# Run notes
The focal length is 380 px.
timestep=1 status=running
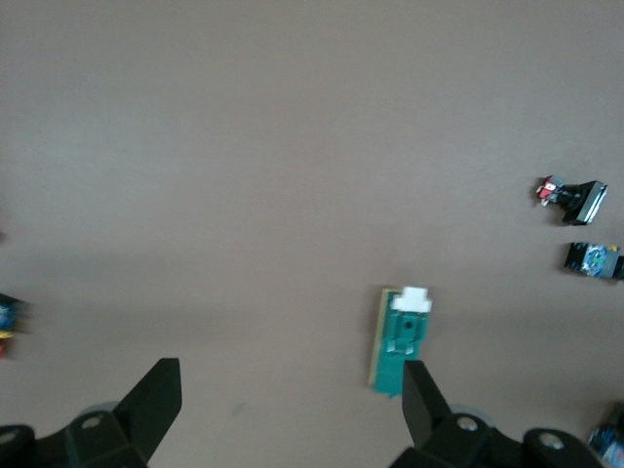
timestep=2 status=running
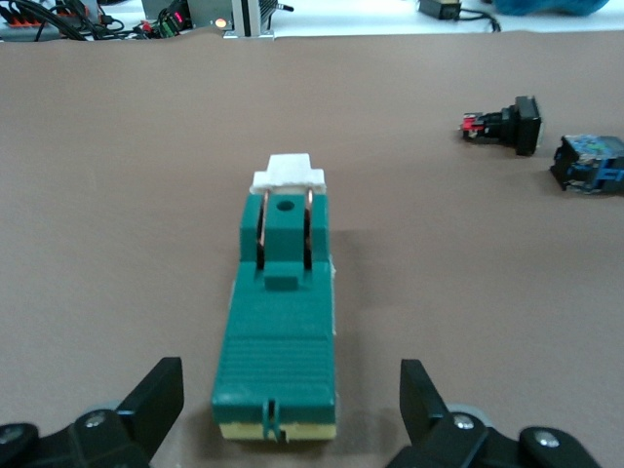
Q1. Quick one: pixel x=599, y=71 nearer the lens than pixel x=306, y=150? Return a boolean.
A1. false

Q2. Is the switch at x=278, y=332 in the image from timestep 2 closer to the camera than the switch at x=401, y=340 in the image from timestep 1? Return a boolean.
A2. true

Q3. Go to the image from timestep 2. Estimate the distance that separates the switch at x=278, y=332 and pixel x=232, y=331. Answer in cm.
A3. 1.8 cm

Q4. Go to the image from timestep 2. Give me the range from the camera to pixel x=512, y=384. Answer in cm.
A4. 16.3 cm

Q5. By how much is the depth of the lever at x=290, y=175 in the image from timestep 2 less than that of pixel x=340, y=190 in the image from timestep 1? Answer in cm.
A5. 24.8 cm

